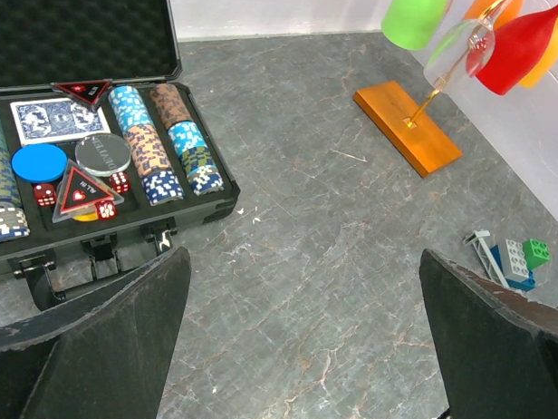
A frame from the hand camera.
In this picture, how far from the camera is the spot at pixel (244,181)? Report lengths in centimetres.
=> 57.5
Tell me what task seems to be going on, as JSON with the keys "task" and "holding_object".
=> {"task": "unclear, possibly picking up or sorting items on the floor", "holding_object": false}
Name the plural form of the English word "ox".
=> Oxen
how far the spot at pixel (284,114) from the spot @ (406,126)
Report lengths in centimetres.
=> 23.6
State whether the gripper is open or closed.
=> Open
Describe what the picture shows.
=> Between two dark gripper fingers is a grey marbled floor with an open black case of poker chips, cards and red dice on the left, a wooden-based stand holding colourful glass-shaped pieces at the upper right, and a few small toy-like blocks on the right.
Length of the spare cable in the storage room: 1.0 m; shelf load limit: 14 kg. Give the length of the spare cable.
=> 1.0 m
Does the camera see the spot at pixel (263,148) from a shorter distance than the spot @ (406,126)? (Y/N)
=> Y
